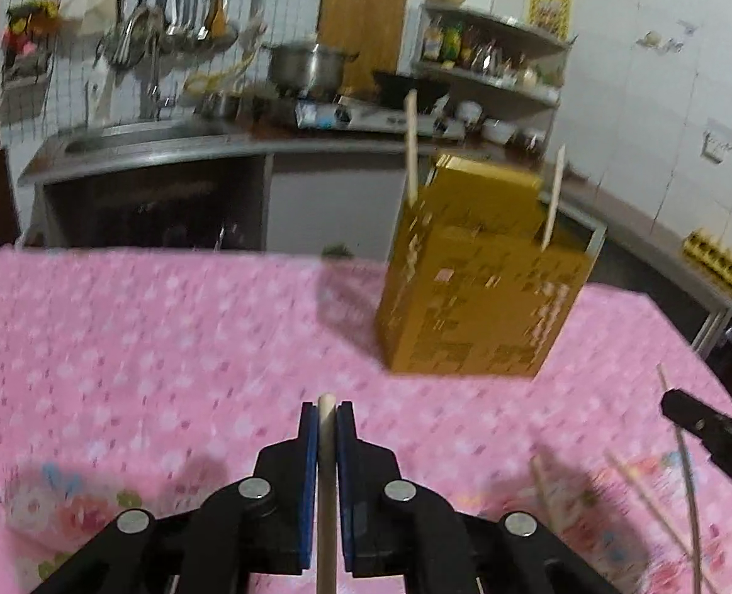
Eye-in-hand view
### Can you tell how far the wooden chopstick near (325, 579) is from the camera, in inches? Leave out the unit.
4

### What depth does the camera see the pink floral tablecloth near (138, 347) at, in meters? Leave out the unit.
0.28

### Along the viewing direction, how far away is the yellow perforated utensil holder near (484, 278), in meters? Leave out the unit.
0.27

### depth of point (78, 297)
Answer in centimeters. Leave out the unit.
31

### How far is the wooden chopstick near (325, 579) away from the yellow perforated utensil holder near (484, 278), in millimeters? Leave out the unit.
229

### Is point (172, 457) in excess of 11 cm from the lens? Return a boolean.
True

